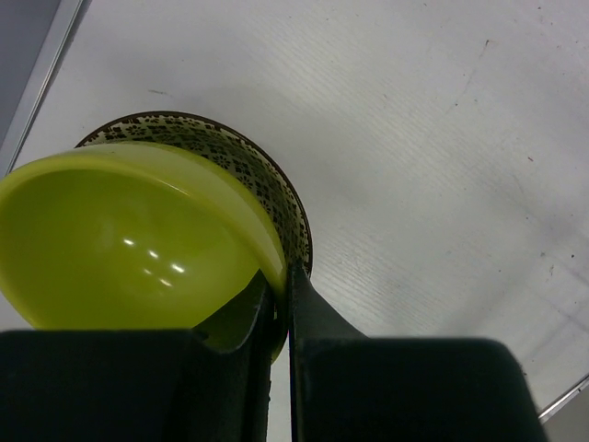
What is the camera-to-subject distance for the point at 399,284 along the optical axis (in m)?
0.217

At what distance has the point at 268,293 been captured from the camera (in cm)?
11.3

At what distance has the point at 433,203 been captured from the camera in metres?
0.202

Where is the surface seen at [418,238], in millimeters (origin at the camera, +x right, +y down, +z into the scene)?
(68, 9, 208)

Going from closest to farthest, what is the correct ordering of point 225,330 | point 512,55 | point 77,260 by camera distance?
point 225,330 → point 77,260 → point 512,55

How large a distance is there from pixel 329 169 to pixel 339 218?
0.029 metres

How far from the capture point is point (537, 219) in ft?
0.660

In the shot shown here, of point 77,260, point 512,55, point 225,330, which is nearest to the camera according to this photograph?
point 225,330

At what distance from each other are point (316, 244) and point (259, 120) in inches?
3.04

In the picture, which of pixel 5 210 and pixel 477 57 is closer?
pixel 5 210

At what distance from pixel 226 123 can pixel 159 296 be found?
9.6 cm

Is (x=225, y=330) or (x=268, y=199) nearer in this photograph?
(x=225, y=330)

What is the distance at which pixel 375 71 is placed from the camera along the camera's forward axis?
184mm

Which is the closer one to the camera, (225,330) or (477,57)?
(225,330)

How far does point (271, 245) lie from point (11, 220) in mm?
89

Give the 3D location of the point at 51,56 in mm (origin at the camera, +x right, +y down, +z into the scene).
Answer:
(-133, -89, 190)

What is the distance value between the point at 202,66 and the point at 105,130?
71 millimetres

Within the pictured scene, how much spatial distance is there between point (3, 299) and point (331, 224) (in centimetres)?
22.3

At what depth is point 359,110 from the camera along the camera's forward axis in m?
0.189

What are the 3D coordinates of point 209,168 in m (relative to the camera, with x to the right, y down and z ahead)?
(-0.030, -0.019, 0.120)

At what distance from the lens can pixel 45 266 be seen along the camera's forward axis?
0.139 meters

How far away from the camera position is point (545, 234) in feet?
0.667

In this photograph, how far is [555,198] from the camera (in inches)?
7.77
